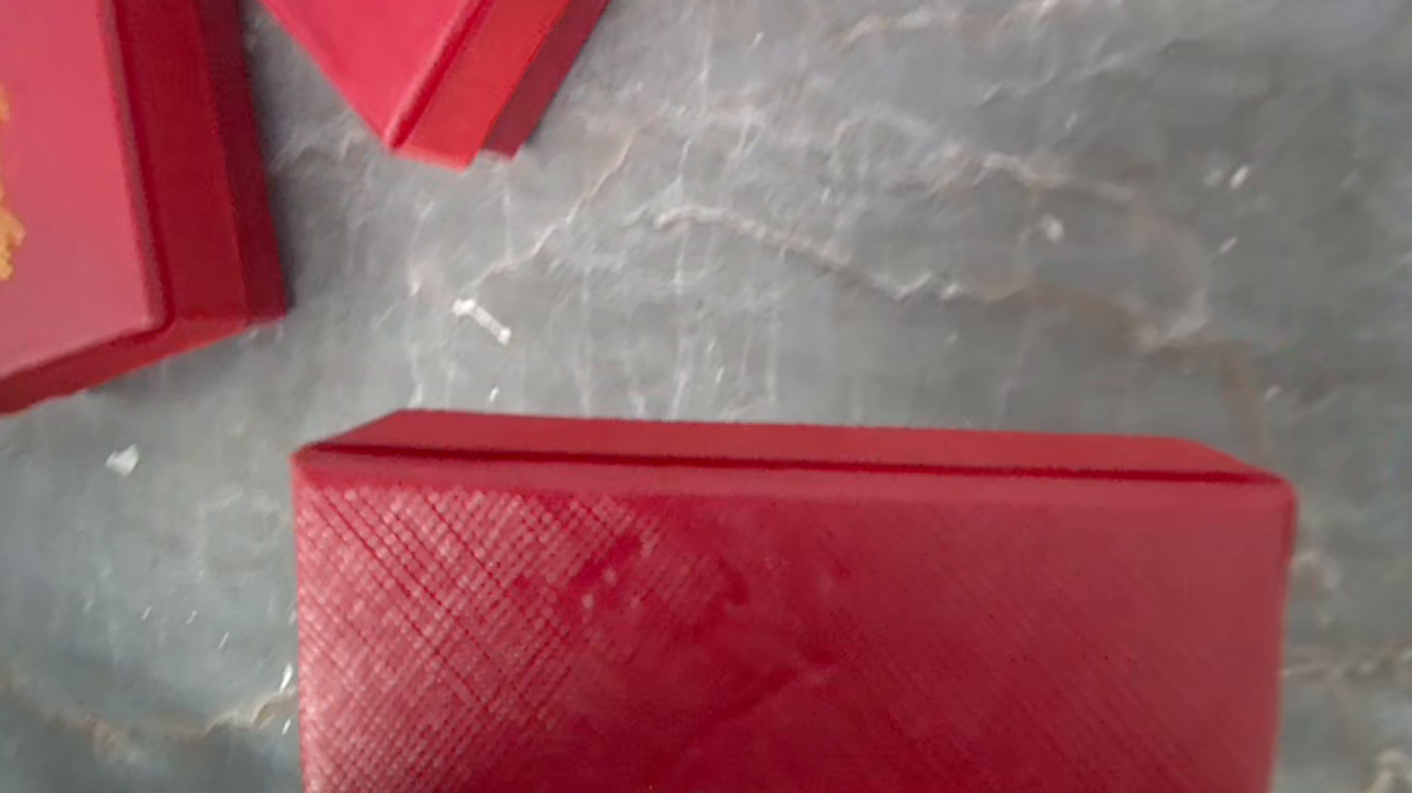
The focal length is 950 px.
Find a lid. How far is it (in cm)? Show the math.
Pixel: (787, 683)
Edge pixels: (305, 786), (1268, 786)
Size in the image = 1268 − 305 = 963 px
True size ≈ 7.8 cm
Distance = focal length × true size ÷ size in the image = 950 × 7.8 ÷ 963 = 7.7 cm
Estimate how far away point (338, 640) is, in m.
0.078
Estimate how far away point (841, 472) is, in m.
0.078
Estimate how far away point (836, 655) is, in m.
0.076
